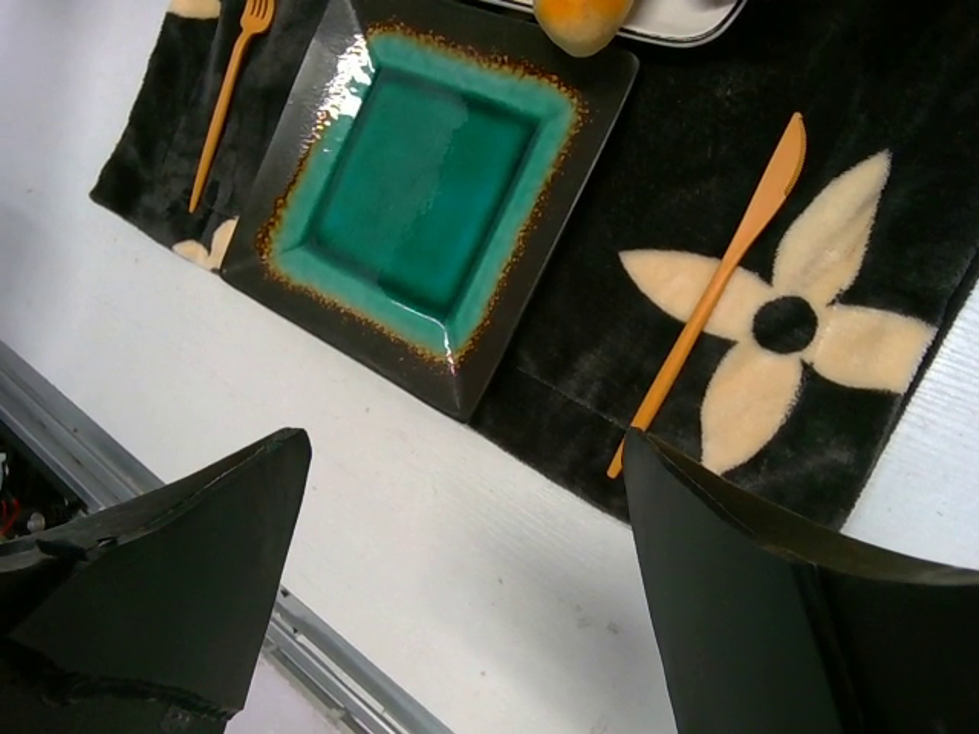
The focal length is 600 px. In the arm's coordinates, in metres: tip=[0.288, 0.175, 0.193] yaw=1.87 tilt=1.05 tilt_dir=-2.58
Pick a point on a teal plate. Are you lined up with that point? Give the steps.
Teal plate: at (439, 138)
Where the gripper would land if lowered vertically: (611, 442)
Gap right in the picture ≈ -0.096 m
Gap up in the picture ≈ 0.174 m
Picture right, in the arm's axes = (cos(yaw), sin(yaw)) = (cos(1.87), sin(1.87)) = (-0.295, 0.956)
Picture up, in the arm's axes = (-sin(yaw), cos(yaw)) = (-0.956, -0.295)
Move = gap right * picture right + gap up * picture up = -0.096 * (-0.295, 0.956) + 0.174 * (-0.956, -0.295) = (-0.138, -0.143) m
Target = tip + move = (0.288, 0.175) + (-0.138, -0.143) = (0.150, 0.032) m
Length of the move = sqrt((-0.138)^2 + (-0.143)^2) = 0.199 m
Lined up (within 0.02 m)? 0.199 >= 0.02, so no
